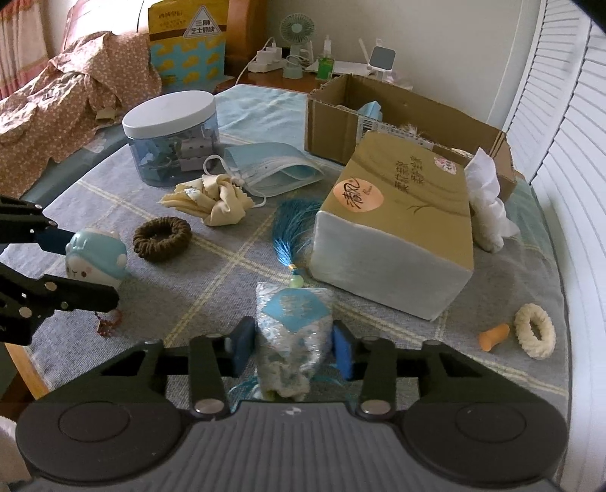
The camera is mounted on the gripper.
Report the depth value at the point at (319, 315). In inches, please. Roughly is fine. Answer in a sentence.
From where the picture was taken, the point at (319, 315) is about 5 inches away.
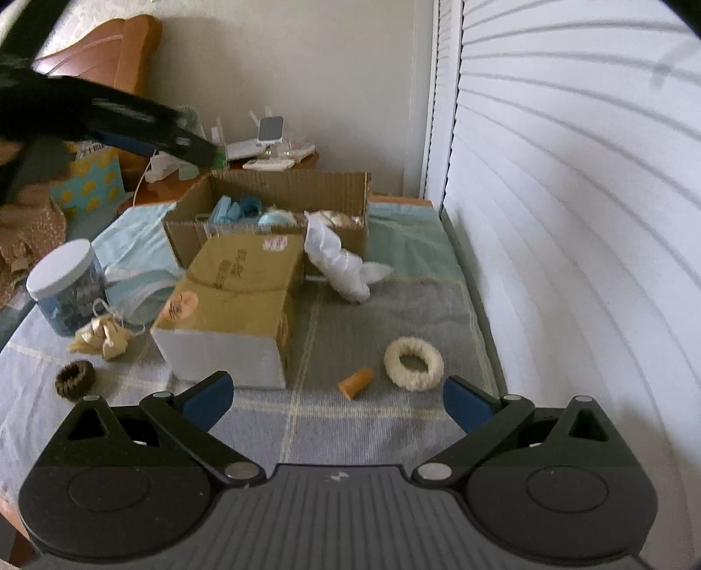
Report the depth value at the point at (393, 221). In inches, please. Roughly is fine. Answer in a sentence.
From where the picture was taken, the point at (393, 221) is about 17 inches away.
